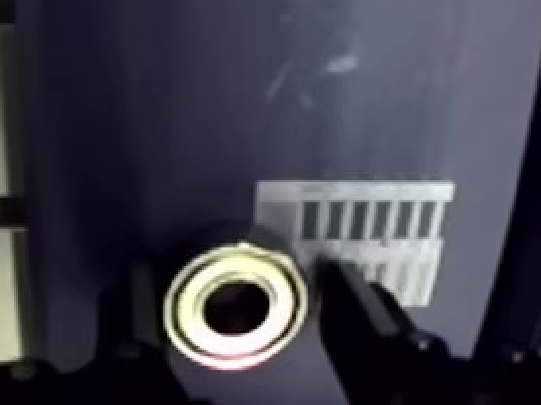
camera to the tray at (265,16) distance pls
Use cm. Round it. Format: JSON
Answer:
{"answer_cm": 16}
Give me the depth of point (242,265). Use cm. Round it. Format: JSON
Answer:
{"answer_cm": 17}
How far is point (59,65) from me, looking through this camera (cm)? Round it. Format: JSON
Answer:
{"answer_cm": 15}
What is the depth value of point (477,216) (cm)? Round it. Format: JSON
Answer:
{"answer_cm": 19}
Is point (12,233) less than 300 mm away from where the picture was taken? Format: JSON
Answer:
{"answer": true}
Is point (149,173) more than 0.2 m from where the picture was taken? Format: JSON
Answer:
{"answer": false}
